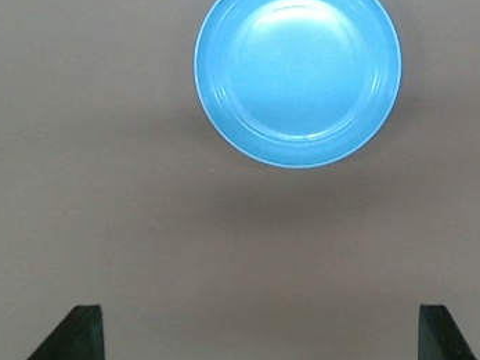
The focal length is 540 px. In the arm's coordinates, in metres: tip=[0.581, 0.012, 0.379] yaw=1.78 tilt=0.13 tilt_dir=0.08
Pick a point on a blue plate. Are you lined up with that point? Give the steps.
Blue plate: pixel (296, 58)
Where the gripper would land: (292, 91)
Gap right in the image ≈ 0.005 m
Gap up in the image ≈ 0.034 m
Image right, in the arm's axes = (cos(yaw), sin(yaw)) = (cos(1.78), sin(1.78)) = (-0.208, 0.978)
Image up, in the arm's axes = (-sin(yaw), cos(yaw)) = (-0.978, -0.208)
Move = gap right · image right + gap up · image up = 0.005 · (-0.208, 0.978) + 0.034 · (-0.978, -0.208) = (-0.034, -0.002) m
Target = tip + move = (0.581, 0.012) + (-0.034, -0.002) = (0.547, 0.010) m
Length of the move = √((-0.034)² + (-0.002)²) = 0.034 m
Lined up (within 0.02 m)? 0.034 ≥ 0.02, so no
